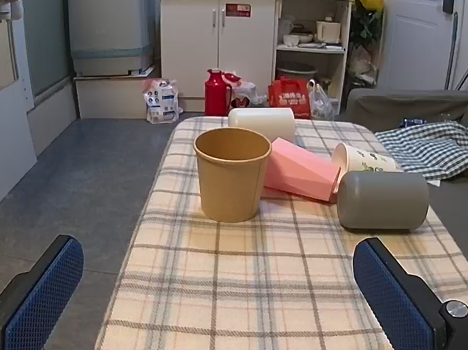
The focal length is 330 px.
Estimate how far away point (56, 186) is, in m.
1.32
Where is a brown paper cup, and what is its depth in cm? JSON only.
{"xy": [230, 193], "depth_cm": 35.8}
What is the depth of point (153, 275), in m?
0.30
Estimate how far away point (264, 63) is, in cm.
195.8
